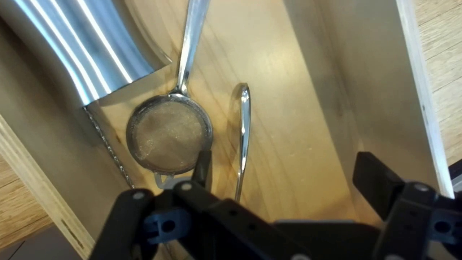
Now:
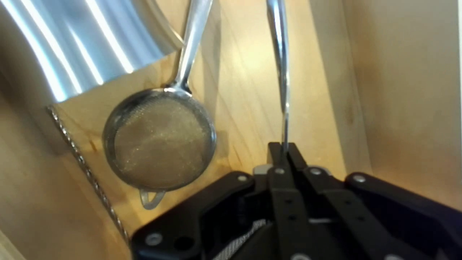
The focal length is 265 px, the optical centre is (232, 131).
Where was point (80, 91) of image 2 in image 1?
[97, 97]
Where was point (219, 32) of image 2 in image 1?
[210, 47]
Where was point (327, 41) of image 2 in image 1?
[309, 46]
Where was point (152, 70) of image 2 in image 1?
[158, 80]
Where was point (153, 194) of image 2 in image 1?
[165, 176]
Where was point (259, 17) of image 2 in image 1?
[244, 32]
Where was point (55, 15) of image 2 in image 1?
[81, 51]
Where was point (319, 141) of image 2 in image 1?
[309, 133]
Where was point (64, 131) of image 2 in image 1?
[97, 128]
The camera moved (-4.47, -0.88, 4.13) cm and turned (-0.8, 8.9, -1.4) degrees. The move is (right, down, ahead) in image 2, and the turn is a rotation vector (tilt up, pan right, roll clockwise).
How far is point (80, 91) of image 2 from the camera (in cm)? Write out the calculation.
Match in image 1: (97, 97)
Lens distortion: small
Without the rotation = (97, 97) rotated by (0.8, -8.9, 1.4) degrees = (41, 85)
Disparity in x = 41 - 80 = -39 px
Pixels from centre = 41 - 232 = -191 px
Depth = (focal length * move right - pixels from centre * move ahead) / disparity = (265 * (-4.47) - (-191) * 4.13) / (-39) = (-1184.55 - (-788.83)) / (-39) = -395.72 / (-39) = 10.1 cm
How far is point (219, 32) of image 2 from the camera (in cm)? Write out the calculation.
Match in image 1: (210, 47)
Lens distortion: small
Without the rotation = (210, 47) rotated by (0.8, -8.9, 1.4) degrees = (170, 40)
Disparity in x = 170 - 219 = -49 px
Pixels from centre = 170 - 232 = -62 px
Depth = (focal length * move right - pixels from centre * move ahead) / disparity = (265 * (-4.47) - (-62) * 4.13) / (-49) = (-1184.55 - (-256.06)) / (-49) = -928.49 / (-49) = 18.9 cm
